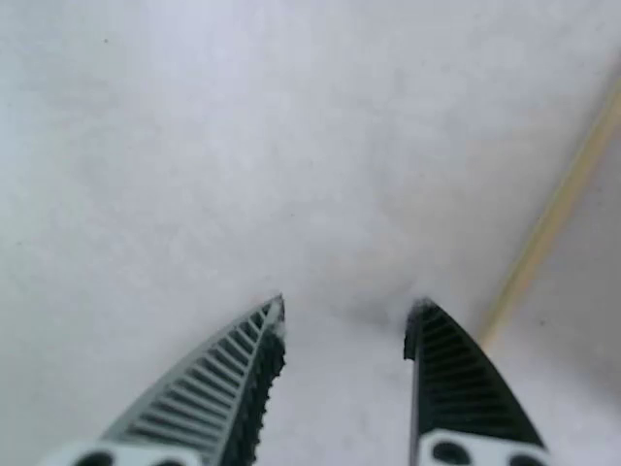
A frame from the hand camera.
the tan strip at (564, 198) depth from viewpoint (centimetres): 11.8
true distance the spot at pixel (332, 234) to the tan strip at (564, 198) (centimetres): 6.2
the spot at pixel (291, 204) observed depth (centimetres): 12.4
nearest to cam (the spot at pixel (454, 343)|the spot at pixel (332, 234)): spot at pixel (454, 343)
measured distance the spot at pixel (275, 316) to the spot at pixel (530, 349) (centimetres): 7.3
lens-to-spot at pixel (275, 316) distance (centimetres): 12.3
measured distance the spot at pixel (405, 188) to the spot at pixel (454, 343) (centimetres): 4.2
lens-to-spot at pixel (405, 188) distance (centimetres): 12.1
